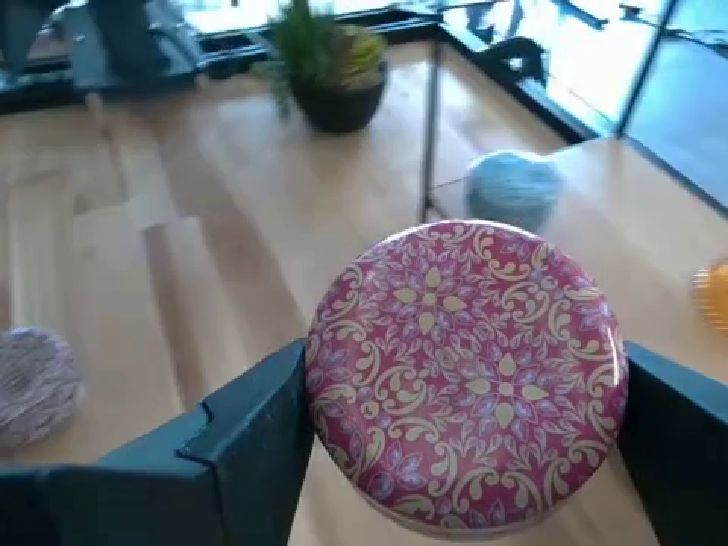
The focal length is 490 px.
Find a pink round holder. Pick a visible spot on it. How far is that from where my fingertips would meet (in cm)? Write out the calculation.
Where the fingertips would meet: pixel (470, 358), depth: about 10.9 cm
Pink round holder: pixel (467, 364), depth: about 8.8 cm
Ahead = object depth - fingertip depth = 8.8 - 10.9 = -2.1 cm
Right of the fingertips: about -0.2 cm
Down from the fingertips: about -0.2 cm
Distance = sqrt(ahead^2 + right^2 + down^2) = sqrt((-2.1)^2 + (-0.2)^2 + (-0.2)^2) = 2.1 cm
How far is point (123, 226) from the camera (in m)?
0.393
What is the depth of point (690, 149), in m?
2.022
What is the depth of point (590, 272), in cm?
33.3
